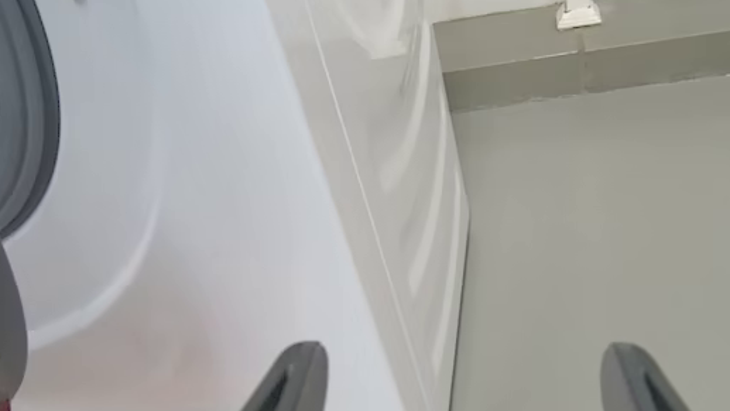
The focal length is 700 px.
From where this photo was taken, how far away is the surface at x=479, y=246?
98.8 cm.

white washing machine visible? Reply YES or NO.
YES.

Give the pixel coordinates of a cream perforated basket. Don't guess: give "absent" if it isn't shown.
absent

